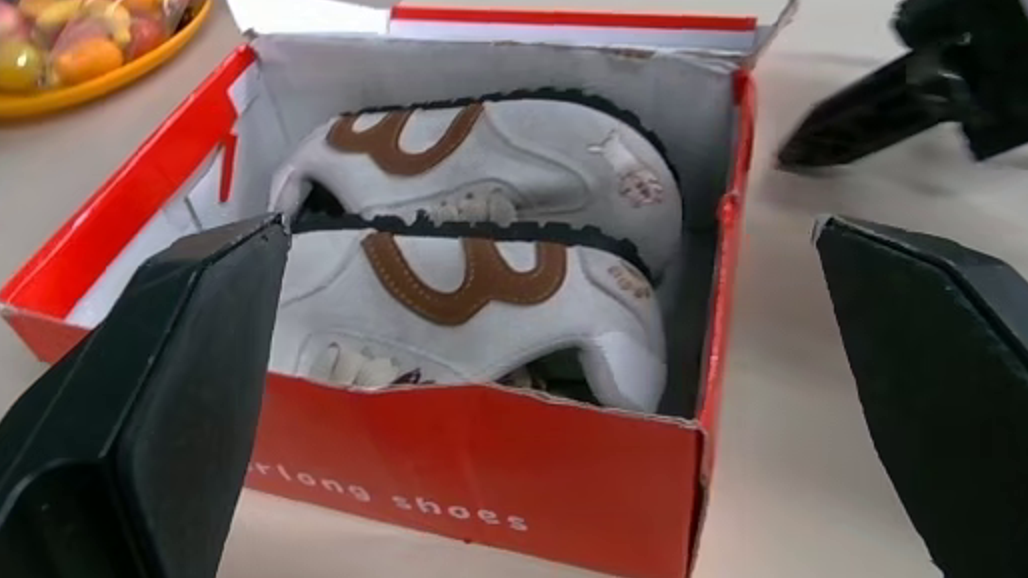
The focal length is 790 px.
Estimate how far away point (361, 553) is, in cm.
23.2
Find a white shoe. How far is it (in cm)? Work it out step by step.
Position in the image: (487, 161)
Edges: (306, 139), (681, 199)
Size in pixels = sqrt((681 - 306)^2 + (199 - 139)^2) = 380 px
Physical size: about 13.9 cm
Depth = focal length * physical size / size in pixels = 790 * 13.9 / 380 = 28.9 cm
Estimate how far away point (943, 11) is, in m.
0.27
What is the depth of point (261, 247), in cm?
9.3
